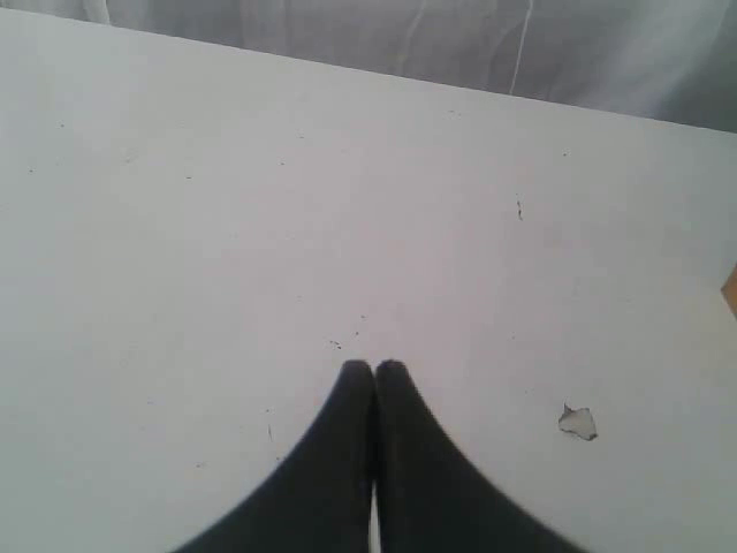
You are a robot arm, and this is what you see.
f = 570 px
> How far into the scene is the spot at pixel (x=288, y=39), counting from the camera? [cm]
76.5 centimetres
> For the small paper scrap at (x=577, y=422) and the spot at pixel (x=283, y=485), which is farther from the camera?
the small paper scrap at (x=577, y=422)
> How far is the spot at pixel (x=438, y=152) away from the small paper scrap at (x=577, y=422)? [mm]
304 millimetres
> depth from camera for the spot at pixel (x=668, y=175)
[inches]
22.3 inches
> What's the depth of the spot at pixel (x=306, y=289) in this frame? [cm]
36.0 centimetres
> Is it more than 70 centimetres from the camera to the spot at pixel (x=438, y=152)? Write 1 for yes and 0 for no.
0
